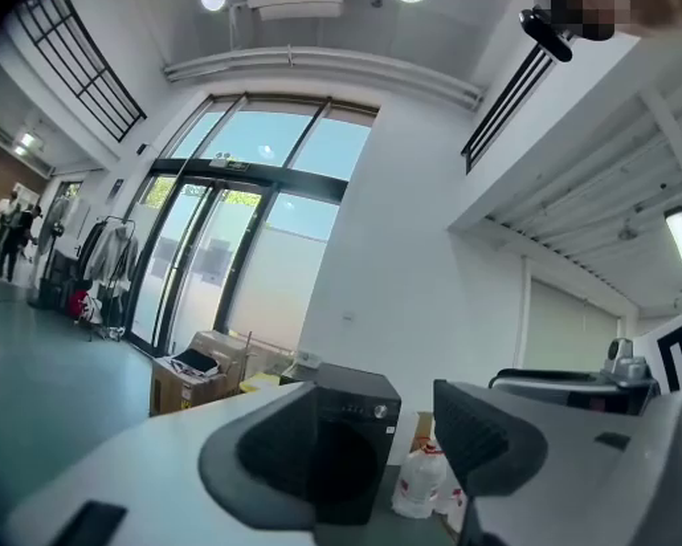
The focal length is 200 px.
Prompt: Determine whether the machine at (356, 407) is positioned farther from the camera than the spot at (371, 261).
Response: nope

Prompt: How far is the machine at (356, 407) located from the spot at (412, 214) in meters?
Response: 1.82 m

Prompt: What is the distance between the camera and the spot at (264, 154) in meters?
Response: 2.56 m

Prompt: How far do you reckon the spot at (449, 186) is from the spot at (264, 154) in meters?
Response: 2.47 m

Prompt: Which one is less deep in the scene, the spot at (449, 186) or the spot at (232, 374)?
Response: the spot at (232, 374)

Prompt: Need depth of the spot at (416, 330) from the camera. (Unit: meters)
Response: 1.66 m

